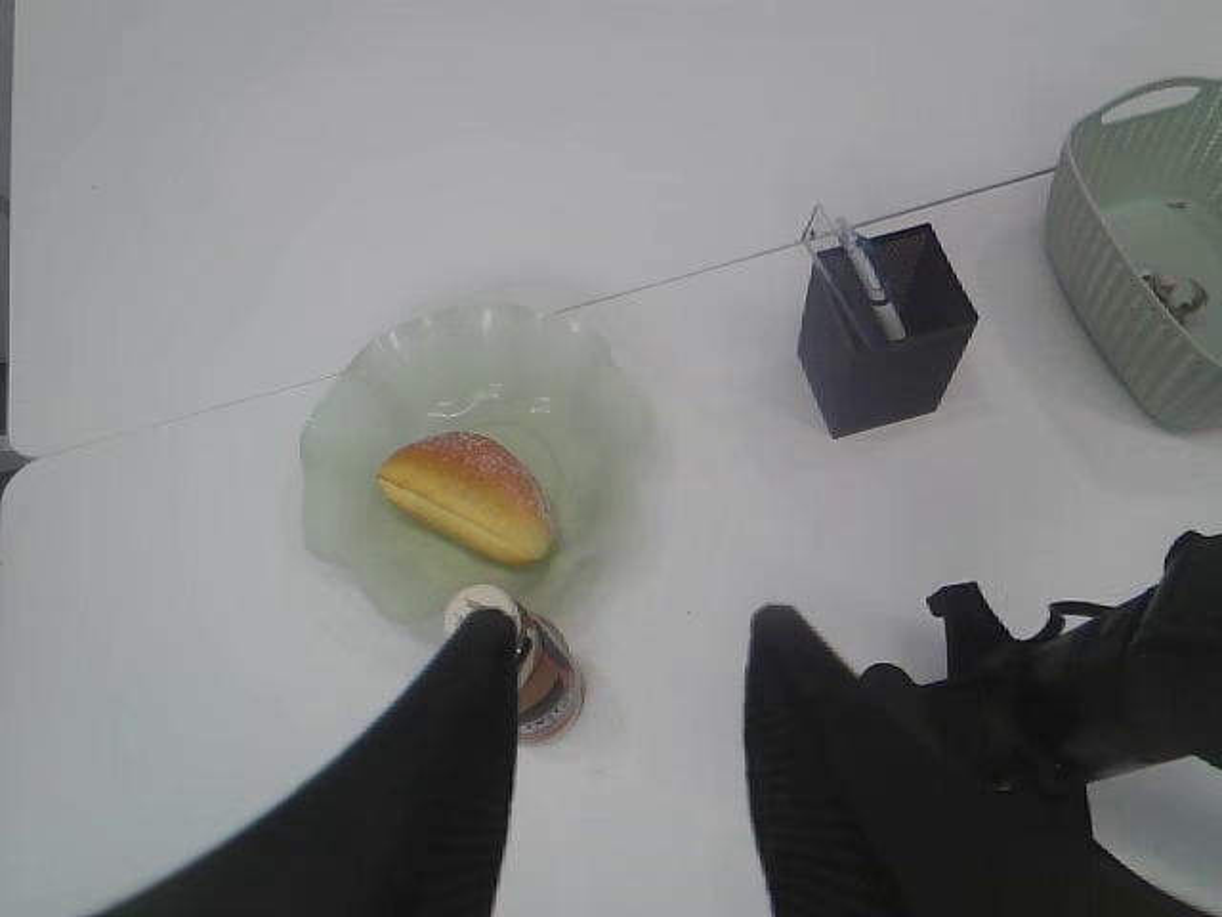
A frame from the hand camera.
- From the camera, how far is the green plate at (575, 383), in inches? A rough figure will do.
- 24 in or so.
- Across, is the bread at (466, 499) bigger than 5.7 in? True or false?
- False
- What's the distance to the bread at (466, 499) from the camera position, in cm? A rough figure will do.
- Close to 55 cm.
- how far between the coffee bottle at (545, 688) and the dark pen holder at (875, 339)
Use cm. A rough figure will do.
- Roughly 27 cm in a straight line.
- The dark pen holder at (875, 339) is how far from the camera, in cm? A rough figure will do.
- I'd estimate 54 cm.
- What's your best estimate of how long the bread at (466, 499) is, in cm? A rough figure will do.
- It's about 11 cm long.
